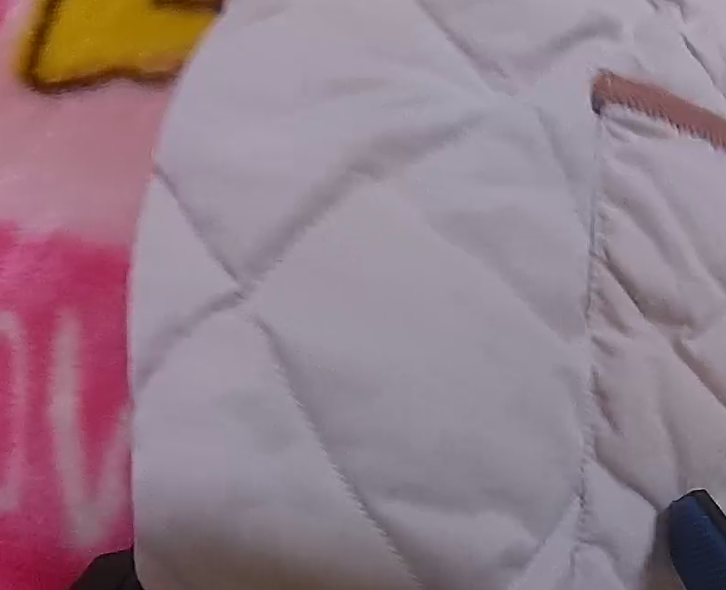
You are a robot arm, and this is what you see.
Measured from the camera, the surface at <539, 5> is 0.125 m away.
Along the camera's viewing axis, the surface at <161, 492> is 0.081 m out.
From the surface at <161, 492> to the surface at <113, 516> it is 0.038 m.
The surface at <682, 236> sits 0.109 m from the camera.
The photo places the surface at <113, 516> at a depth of 0.107 m.
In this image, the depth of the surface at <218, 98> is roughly 0.110 m.
